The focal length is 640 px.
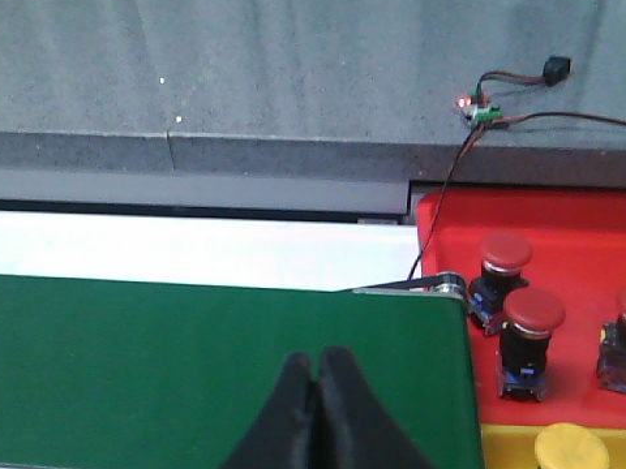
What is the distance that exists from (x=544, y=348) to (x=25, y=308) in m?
0.351

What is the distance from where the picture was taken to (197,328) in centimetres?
42.4

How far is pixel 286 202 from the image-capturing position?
0.626m

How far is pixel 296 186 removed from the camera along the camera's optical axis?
609mm

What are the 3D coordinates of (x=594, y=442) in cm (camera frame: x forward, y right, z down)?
(34.4, 14.8, 11.0)

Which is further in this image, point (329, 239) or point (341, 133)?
point (329, 239)

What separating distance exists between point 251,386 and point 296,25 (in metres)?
0.520

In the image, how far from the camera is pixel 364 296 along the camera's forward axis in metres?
0.443

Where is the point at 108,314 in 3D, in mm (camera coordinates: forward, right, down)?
(436, -138, 54)

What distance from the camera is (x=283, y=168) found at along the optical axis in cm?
58.4

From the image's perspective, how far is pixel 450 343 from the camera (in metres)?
0.410

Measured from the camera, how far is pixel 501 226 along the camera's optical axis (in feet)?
1.986

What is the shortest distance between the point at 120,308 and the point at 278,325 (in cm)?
11.0

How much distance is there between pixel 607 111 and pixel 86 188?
1.633ft

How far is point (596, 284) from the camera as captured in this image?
54.6 centimetres

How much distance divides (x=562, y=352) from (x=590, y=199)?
16.4 centimetres

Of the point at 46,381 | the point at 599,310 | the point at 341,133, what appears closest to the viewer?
the point at 46,381

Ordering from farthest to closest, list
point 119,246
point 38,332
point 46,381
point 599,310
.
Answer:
point 119,246, point 599,310, point 38,332, point 46,381

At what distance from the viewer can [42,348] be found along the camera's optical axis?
16.33 inches

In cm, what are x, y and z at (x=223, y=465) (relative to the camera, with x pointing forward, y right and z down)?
(7.8, -1.1, 2.8)

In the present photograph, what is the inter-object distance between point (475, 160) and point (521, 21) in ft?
1.009

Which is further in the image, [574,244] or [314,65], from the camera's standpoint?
[314,65]
